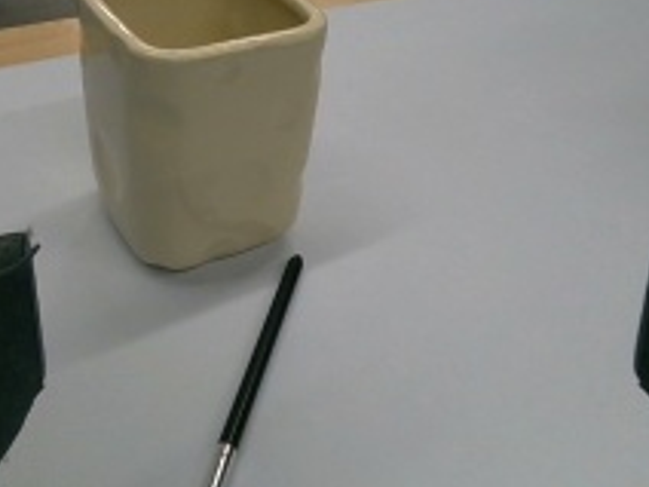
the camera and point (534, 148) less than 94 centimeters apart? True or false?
True
